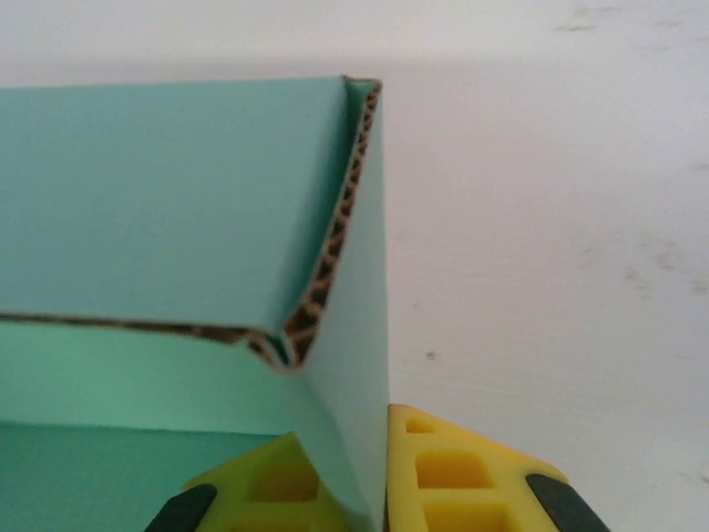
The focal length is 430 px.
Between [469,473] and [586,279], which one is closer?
[469,473]

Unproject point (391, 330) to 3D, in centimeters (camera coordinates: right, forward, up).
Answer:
(1.4, 17.2, -2.6)

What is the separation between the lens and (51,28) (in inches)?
9.18

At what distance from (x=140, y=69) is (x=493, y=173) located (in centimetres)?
18.3

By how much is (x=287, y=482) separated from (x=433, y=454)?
2.5 cm

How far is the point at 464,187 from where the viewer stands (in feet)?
0.605

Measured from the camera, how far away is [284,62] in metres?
0.212

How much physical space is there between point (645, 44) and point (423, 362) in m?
0.174

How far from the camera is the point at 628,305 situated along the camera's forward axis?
0.164 m

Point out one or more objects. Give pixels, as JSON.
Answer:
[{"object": "box floor", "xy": [100, 466]}]

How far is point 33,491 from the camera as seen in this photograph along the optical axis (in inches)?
5.78

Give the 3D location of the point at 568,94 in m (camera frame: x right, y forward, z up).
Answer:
(0.094, 0.191, 0.076)

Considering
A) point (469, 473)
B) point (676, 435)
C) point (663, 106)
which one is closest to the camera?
point (469, 473)

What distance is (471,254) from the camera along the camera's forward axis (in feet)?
0.578

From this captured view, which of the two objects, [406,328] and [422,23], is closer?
[406,328]

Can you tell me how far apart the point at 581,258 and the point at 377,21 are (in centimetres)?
14.8

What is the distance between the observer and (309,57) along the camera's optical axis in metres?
0.211

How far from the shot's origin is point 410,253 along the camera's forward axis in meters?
0.179
